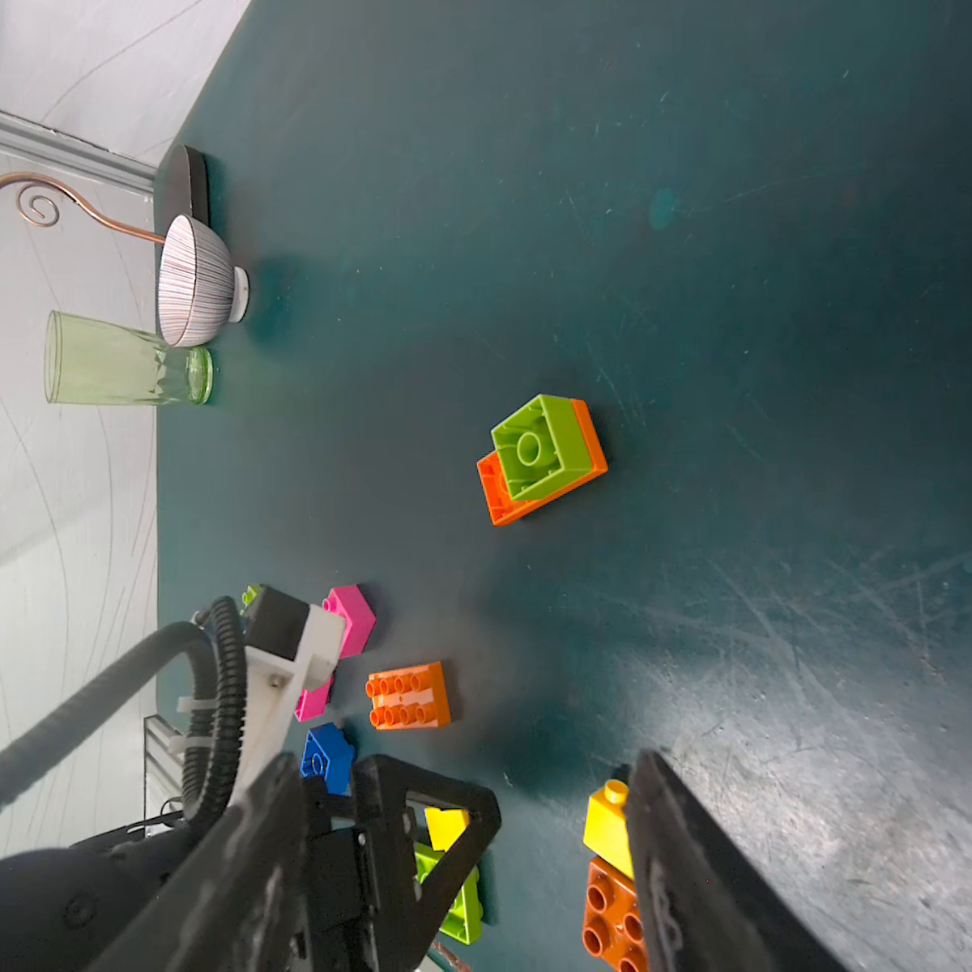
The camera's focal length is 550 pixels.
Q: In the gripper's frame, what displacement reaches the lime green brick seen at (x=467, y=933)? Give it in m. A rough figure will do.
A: Right 0.01 metres / down 0.23 metres / forward 0.09 metres.
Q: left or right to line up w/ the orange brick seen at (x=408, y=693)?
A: Left.
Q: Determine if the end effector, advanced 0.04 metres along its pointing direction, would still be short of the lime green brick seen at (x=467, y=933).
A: Yes.
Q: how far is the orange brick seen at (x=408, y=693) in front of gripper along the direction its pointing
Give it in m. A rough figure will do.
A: ~0.17 metres.
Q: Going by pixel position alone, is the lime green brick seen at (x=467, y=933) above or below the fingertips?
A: Below.
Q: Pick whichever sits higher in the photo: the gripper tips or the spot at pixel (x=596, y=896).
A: The gripper tips.
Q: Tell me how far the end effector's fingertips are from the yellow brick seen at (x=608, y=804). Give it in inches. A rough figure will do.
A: ~6 inches.
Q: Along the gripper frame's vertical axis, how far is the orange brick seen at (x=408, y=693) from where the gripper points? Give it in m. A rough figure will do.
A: Down 0.16 metres.
